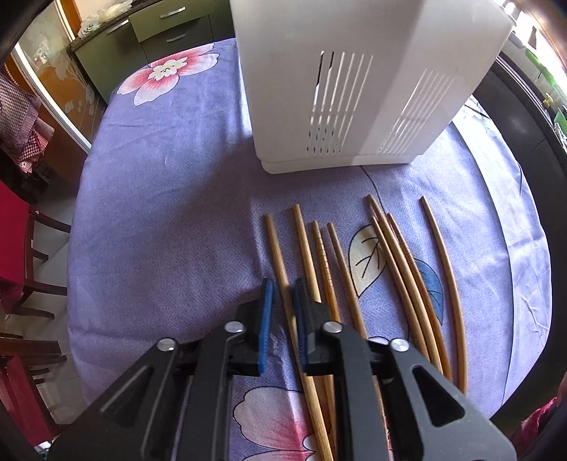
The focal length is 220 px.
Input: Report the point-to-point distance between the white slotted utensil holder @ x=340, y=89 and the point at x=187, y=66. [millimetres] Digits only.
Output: 258
